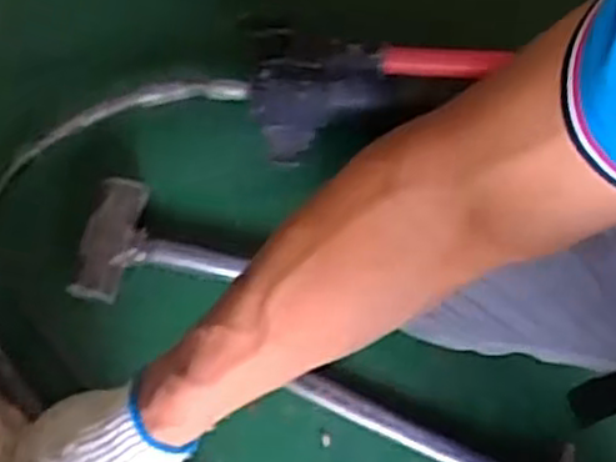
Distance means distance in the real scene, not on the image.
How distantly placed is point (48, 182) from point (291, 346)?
0.399 meters

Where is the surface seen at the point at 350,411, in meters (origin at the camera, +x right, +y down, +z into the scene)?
(0.036, 0.153, 0.743)

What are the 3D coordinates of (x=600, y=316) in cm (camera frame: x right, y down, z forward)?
(18.9, 5.5, 55.6)

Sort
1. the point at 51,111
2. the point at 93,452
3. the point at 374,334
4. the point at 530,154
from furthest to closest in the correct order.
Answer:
the point at 51,111
the point at 93,452
the point at 374,334
the point at 530,154

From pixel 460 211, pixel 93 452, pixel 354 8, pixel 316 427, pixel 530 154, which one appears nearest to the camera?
pixel 530 154

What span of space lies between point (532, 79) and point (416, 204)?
0.258 feet

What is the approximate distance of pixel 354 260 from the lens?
41.5 centimetres

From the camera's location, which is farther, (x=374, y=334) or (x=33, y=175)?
(x=33, y=175)

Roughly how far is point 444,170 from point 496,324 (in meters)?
0.275

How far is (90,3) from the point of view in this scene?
2.958ft

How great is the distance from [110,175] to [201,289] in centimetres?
13.0

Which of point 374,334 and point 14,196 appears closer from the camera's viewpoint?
point 374,334

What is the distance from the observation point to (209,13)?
3.024 feet

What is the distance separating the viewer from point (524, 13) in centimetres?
99.6

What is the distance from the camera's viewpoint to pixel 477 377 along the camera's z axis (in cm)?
76.0

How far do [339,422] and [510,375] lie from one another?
0.152 metres

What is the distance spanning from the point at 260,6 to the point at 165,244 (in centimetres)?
29.8

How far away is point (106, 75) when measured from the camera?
0.847 m

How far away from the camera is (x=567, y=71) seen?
1.062ft

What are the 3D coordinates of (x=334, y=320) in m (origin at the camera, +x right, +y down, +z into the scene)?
(0.013, 0.045, 0.445)

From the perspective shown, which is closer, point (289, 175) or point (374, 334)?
point (374, 334)

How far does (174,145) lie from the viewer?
2.657 feet

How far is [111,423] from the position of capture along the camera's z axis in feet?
1.707
